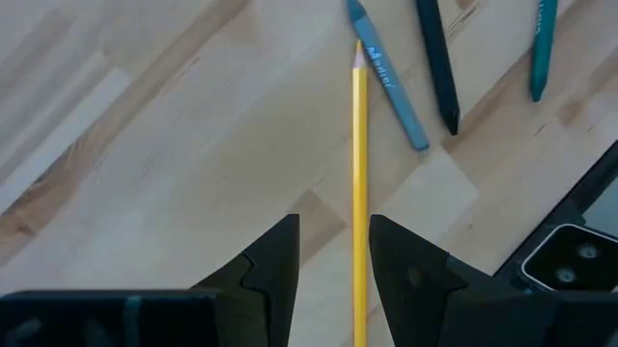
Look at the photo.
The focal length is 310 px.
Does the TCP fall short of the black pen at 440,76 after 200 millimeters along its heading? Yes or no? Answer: no
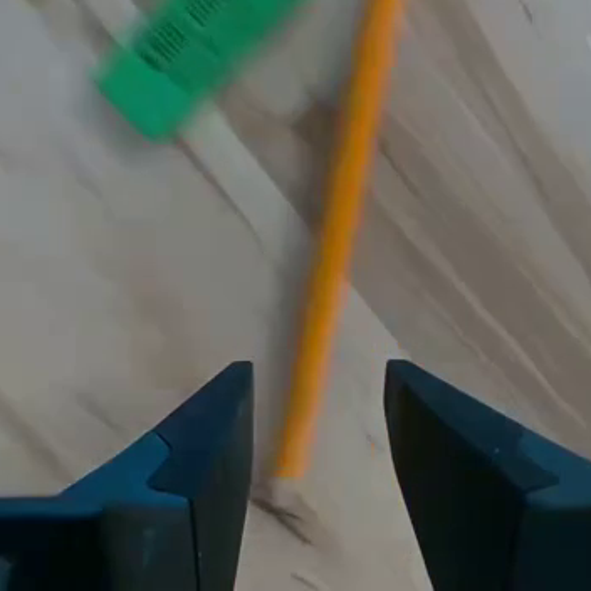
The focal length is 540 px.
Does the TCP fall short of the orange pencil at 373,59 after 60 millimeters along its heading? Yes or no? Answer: no
